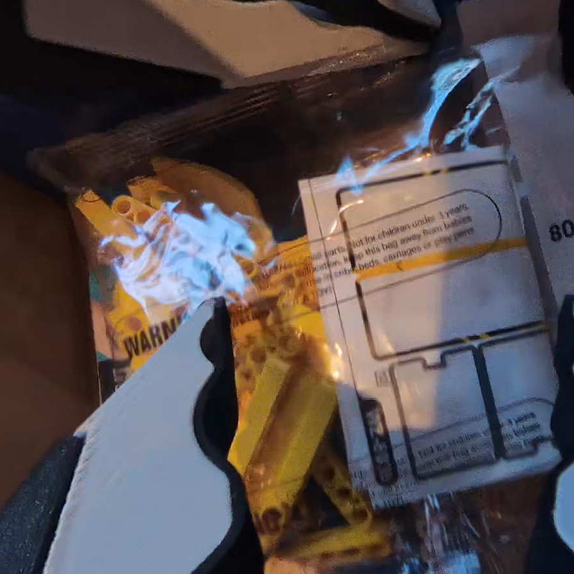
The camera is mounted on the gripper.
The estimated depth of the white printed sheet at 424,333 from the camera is 5.5 in.
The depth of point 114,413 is 3.9 in.
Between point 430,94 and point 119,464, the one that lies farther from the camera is point 430,94.
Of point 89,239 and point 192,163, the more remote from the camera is point 89,239.
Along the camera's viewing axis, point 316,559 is 5.9 in out.
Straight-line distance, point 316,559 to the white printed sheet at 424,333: 3.0 in.
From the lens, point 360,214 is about 6.0 in away.
